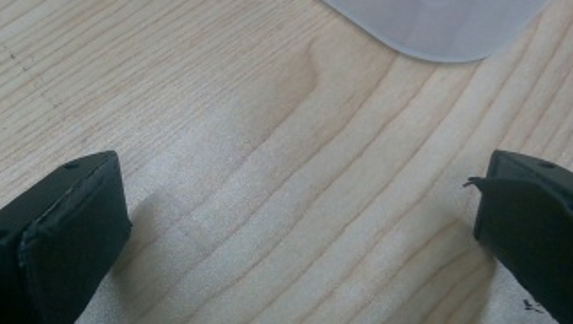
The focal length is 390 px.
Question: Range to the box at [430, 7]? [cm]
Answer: 13.0

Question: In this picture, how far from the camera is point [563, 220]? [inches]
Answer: 2.6

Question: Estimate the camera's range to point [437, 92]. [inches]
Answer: 4.6

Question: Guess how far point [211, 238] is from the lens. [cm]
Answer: 9.7

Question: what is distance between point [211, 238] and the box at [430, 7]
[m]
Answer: 0.102

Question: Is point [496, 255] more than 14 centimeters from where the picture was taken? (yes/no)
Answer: No.

